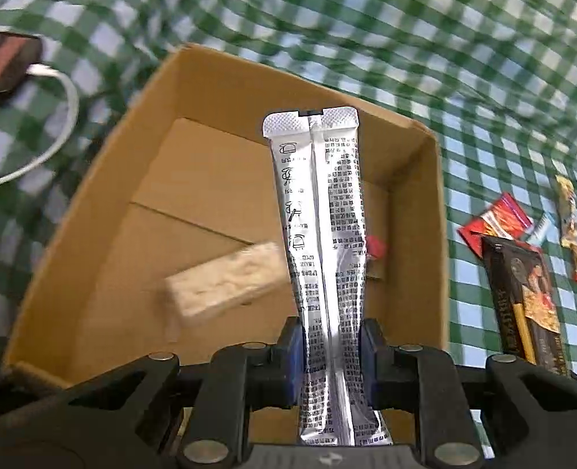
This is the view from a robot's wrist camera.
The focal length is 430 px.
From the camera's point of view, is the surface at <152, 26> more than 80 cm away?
no

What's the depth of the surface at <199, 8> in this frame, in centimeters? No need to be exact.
55 cm.

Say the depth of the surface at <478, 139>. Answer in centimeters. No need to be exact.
The camera is 65 cm from the surface at <478, 139>.

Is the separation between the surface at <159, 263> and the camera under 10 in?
no

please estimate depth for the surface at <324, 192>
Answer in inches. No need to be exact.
6 in from the camera.

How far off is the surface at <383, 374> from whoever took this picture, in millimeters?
I'd estimate 99 mm.

